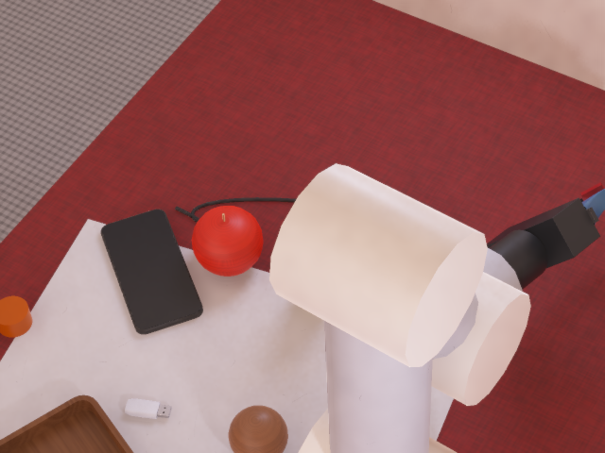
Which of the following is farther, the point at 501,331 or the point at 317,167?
the point at 317,167

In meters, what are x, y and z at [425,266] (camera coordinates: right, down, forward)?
(0.085, 0.028, 1.112)

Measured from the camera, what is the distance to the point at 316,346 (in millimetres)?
1617

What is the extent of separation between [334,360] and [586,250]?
52.0 centimetres

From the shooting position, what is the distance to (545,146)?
5.782 feet

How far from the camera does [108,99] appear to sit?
2.757 metres

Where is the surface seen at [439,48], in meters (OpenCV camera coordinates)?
(0.158, -0.207, 1.864)

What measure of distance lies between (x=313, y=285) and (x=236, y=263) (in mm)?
491

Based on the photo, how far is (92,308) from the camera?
166.3 cm

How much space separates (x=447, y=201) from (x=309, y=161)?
0.528ft

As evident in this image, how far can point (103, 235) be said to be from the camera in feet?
5.615

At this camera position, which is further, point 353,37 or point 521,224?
point 353,37

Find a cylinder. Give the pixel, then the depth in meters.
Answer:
[14,316], 1.635 meters

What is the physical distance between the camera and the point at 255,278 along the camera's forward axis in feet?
5.491

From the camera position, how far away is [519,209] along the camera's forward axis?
1.710m

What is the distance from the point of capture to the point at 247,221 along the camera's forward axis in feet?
5.389

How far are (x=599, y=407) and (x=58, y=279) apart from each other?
0.573 meters

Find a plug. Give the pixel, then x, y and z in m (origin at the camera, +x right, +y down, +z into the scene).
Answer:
(146, 409), at (-0.152, 0.179, 1.573)

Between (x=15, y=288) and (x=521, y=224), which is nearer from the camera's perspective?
(x=521, y=224)
